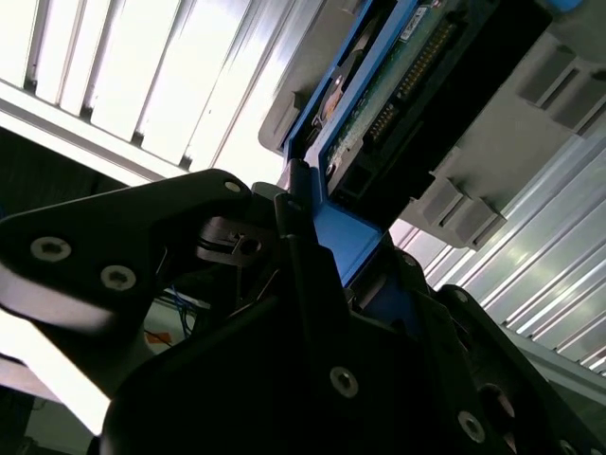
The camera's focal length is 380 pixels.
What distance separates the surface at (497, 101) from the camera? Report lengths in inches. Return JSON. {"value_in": 10.5}
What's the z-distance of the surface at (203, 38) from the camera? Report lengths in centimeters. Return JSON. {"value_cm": 25.3}
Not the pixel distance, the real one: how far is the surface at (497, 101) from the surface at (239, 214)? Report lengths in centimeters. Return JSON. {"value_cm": 23.8}
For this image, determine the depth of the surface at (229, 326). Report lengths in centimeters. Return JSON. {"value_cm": 7.4}
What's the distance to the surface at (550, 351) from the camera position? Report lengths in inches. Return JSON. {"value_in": 16.4}
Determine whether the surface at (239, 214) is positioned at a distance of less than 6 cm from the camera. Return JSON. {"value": false}
